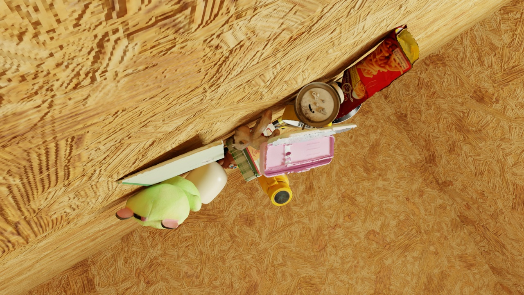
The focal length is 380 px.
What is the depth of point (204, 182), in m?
0.991
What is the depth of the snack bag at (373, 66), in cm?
80.3
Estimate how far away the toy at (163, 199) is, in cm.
86.8
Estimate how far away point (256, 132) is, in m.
0.773
